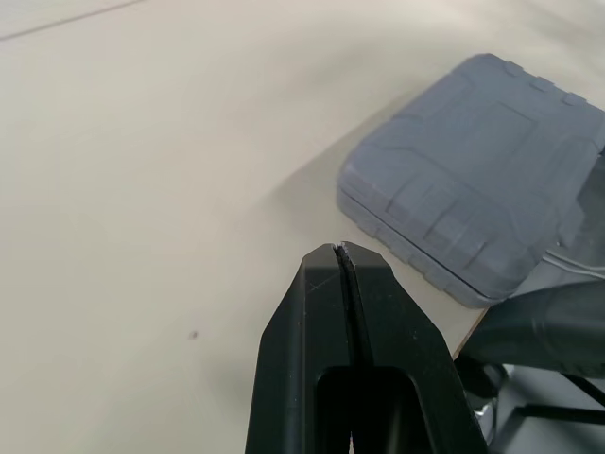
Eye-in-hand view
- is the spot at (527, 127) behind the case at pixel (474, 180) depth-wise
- Yes.
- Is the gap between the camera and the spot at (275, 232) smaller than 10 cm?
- No.
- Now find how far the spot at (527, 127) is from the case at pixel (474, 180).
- I get 7.2 cm.
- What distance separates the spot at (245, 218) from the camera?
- Estimated at 21.8 cm.
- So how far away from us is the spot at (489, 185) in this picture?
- Looks like 20.3 cm.
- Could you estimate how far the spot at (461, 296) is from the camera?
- It's about 20.4 cm away.
